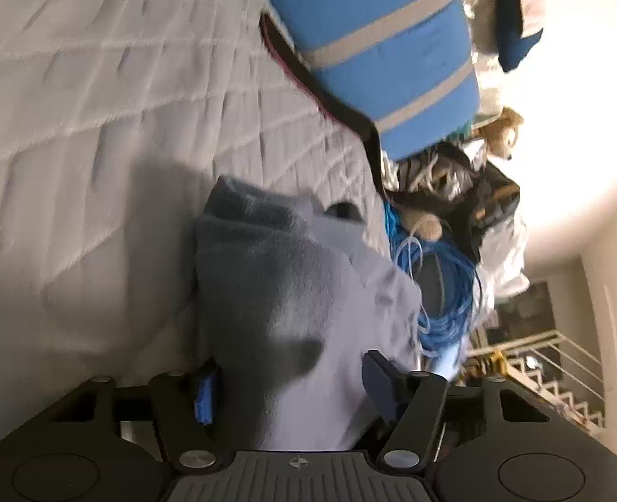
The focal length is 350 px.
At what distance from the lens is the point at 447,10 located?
18.15 inches

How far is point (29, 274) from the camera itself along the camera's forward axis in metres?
0.077

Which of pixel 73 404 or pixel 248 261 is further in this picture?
pixel 248 261

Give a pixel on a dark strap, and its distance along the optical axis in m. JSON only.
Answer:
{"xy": [324, 94], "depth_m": 0.504}

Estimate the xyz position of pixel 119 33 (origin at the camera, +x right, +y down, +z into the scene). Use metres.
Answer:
(-0.093, -0.112, 0.130)

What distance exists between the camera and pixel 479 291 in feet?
2.830

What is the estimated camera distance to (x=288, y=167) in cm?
32.4

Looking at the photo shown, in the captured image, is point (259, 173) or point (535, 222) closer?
point (259, 173)

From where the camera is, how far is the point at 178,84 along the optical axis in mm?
167

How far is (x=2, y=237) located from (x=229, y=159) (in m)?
0.157

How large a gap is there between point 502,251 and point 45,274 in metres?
1.360

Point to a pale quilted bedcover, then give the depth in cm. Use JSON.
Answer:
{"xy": [68, 140], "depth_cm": 9.9}

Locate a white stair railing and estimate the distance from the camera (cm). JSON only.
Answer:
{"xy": [547, 382], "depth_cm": 314.7}

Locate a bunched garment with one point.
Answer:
(301, 298)

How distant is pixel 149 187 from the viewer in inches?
5.32

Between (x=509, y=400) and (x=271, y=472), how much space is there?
6.6cm

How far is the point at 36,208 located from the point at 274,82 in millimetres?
328

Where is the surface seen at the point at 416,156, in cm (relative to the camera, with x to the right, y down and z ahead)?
(26.8, -23.7, 81.0)

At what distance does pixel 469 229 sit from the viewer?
2.784 ft

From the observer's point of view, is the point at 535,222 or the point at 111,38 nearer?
the point at 111,38

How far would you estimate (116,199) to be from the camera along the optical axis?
117 millimetres
